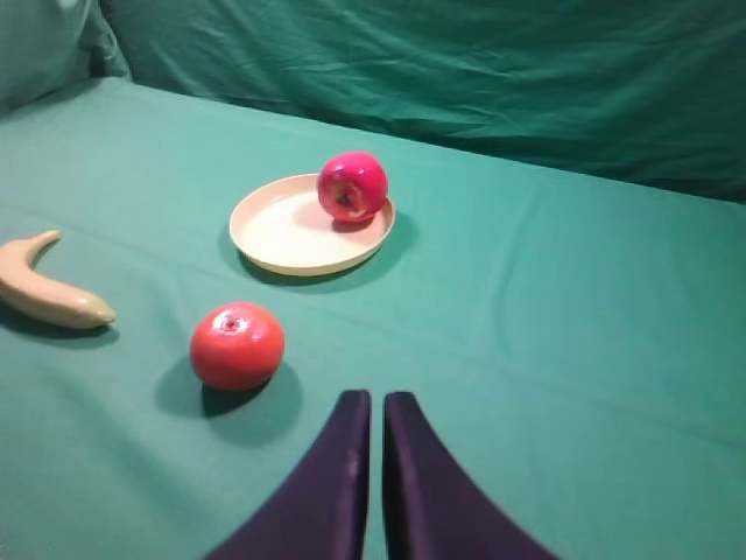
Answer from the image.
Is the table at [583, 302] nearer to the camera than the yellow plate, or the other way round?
The table.
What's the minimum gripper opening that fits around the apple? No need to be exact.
Approximately 8 centimeters.
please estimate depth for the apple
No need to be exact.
Estimated at 62 centimeters.
